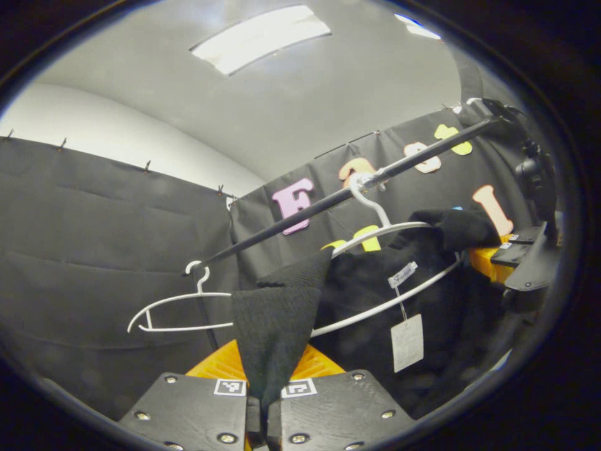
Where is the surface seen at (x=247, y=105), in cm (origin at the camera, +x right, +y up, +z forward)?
(-56.8, 167.6, 198.4)

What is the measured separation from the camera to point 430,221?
28.0 cm

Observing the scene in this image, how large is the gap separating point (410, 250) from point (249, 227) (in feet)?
4.12

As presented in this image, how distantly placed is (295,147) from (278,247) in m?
2.09

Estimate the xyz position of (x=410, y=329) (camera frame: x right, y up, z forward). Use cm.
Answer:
(17.3, -16.8, 22.6)

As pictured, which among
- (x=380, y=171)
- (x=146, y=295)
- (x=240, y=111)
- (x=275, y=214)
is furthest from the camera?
(x=240, y=111)

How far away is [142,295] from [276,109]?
99.19 inches

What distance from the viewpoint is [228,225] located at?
4.911ft

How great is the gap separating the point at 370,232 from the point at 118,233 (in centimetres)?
106.0

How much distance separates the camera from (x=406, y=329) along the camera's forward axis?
0.23 m

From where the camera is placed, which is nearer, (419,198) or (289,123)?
(419,198)

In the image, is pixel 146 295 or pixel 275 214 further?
pixel 275 214

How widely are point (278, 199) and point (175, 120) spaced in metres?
2.07

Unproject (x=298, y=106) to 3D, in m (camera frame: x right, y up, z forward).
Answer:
(0.055, 1.666, 2.095)

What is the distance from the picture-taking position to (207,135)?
7.553ft

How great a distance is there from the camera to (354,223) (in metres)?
1.08

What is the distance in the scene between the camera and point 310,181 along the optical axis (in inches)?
51.99

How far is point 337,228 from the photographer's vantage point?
110.9cm

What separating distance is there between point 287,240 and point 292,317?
112.1cm

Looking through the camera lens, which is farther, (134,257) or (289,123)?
(289,123)

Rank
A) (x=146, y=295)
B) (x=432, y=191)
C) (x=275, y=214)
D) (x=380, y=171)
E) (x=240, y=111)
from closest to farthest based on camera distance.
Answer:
(x=380, y=171) → (x=146, y=295) → (x=432, y=191) → (x=275, y=214) → (x=240, y=111)

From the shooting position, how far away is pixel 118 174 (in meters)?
0.80

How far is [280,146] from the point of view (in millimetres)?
2678
